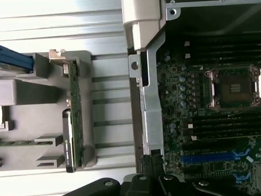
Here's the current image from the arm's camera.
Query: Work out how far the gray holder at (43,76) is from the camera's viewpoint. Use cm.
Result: Maybe 35 cm.
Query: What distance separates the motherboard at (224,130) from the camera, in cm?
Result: It's 34 cm away.
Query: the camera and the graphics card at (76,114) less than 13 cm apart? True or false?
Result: false
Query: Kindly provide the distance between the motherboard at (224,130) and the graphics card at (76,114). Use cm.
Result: Around 25 cm, point to point.
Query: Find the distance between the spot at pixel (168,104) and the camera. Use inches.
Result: Somewhere near 14 in.
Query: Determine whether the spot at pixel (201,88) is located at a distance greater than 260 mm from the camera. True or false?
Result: true
